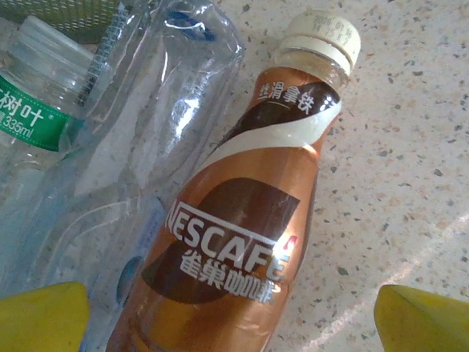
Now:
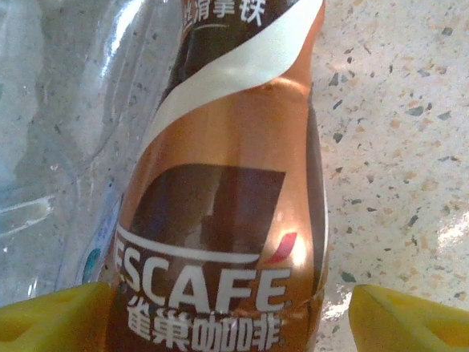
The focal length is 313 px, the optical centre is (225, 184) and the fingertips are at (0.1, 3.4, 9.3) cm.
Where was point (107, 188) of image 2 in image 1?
[153, 206]
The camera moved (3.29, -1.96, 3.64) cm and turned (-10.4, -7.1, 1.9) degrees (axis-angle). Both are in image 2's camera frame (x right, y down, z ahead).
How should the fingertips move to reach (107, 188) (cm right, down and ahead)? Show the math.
Same point in image 1: (153, 206)
Lens distortion: small
Without the rotation = (153, 206) rotated by (10.4, 7.1, -1.9) degrees = (193, 151)
Shift in x = 193 - 107 = 86 px
Pixels from centre = 193 - 225 = -32 px
Depth = (focal length * move right - pixels from centre * move ahead) / shift = (313 * 3.29 - (-32) * 3.64) / 86 = (1029.77 - (-116.48)) / 86 = 1146.25 / 86 = 13.3 cm
Right of the camera = (x - centre x) * depth / focal length = (107 - 225) * 13.3 / 313 = -5.0 cm
Down from the camera = (y - centre y) * depth / focal length = (188 - 184) * 13.3 / 313 = 0.2 cm
From the fingertips = (right, down, depth) - fingertips = (-5.0, 0.2, 13.3) - (0.1, 3.4, 9.3) = (-5.1, -3.2, 4.0) cm
Would closing now pinch that exact spot? no
